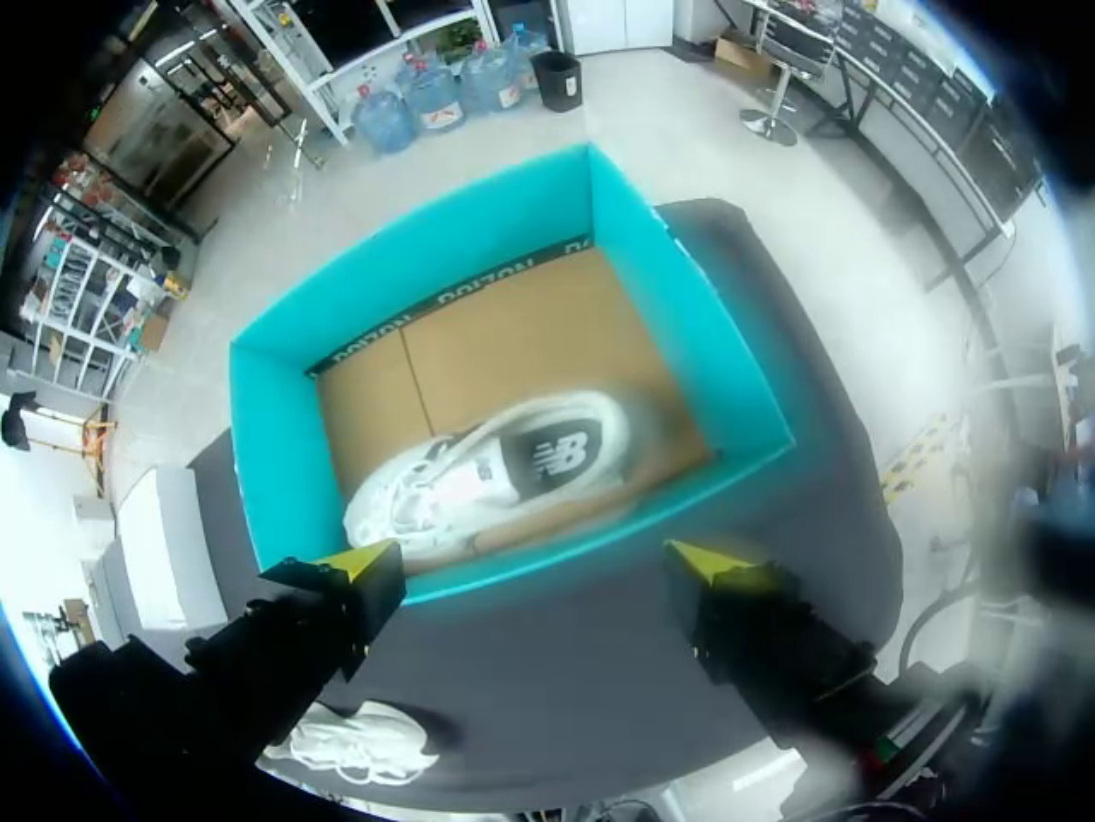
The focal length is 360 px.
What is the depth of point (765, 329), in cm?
34.1
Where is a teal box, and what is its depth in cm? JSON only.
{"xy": [565, 196], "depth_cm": 29.5}
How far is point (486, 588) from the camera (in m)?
0.340
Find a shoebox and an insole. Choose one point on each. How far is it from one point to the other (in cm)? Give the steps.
Shoebox: at (534, 283), depth: about 38.5 cm
Insole: at (544, 458), depth: about 29.3 cm
Gap across the image: about 18.2 cm
Depth gap = 38.5 - 29.3 = 9.2 cm
Distance = sqrt(gap across the image^2 + depth gap^2) = sqrt(18.2^2 + 9.2^2) = 20.4 cm
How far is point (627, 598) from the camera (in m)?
0.317
